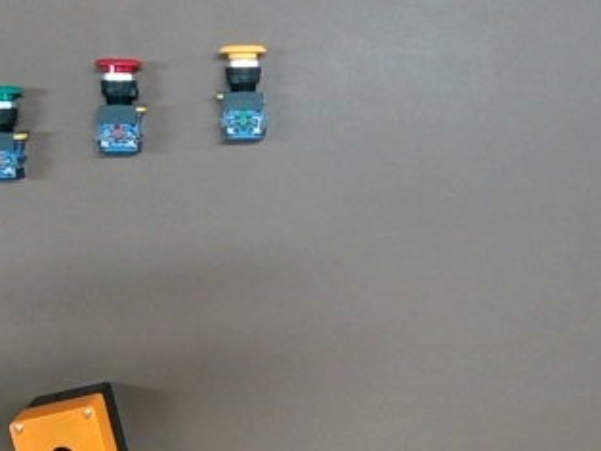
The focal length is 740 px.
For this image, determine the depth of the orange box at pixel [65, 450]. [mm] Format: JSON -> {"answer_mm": 601}
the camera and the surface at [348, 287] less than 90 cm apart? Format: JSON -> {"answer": true}
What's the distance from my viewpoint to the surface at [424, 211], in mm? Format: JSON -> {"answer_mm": 647}
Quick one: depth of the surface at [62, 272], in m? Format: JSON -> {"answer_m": 0.642}
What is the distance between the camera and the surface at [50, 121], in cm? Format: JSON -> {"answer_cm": 62.6}
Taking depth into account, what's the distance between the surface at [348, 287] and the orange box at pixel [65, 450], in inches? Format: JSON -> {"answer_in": 10.7}
